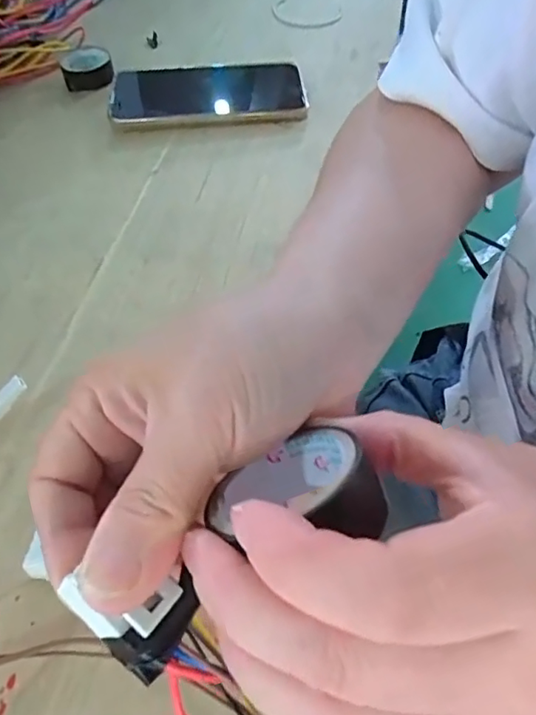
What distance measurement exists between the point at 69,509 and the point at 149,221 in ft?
0.85

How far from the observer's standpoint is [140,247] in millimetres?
359

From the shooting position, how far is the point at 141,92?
44.9 cm

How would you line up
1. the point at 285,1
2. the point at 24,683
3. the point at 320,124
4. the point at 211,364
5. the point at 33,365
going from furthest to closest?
the point at 285,1, the point at 320,124, the point at 33,365, the point at 24,683, the point at 211,364

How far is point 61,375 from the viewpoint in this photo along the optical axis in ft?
0.97

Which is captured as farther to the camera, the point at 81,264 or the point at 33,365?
the point at 81,264

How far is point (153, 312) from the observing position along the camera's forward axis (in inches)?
12.81

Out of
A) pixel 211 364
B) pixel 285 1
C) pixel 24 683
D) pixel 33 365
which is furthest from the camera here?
pixel 285 1

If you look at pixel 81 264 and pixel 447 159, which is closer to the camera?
pixel 447 159

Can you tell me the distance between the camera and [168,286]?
13.30 inches

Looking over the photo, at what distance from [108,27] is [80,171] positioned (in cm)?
23.1

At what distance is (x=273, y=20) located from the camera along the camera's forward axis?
564mm

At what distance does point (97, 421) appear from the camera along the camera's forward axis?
0.536 ft

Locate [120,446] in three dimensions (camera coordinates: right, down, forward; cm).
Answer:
(-4.6, 2.7, 16.6)

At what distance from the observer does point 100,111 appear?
1.506 feet

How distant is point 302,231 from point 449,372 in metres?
0.24

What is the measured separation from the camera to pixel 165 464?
0.14m

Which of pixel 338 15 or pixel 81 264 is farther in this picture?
pixel 338 15

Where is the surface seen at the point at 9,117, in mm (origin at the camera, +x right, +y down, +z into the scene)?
(-223, -207, 451)

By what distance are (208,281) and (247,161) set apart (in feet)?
0.40

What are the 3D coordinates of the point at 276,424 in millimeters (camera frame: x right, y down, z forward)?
(2, 19, 153)

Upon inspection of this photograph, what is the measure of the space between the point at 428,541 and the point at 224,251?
0.28 metres

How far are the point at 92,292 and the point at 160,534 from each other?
0.746ft
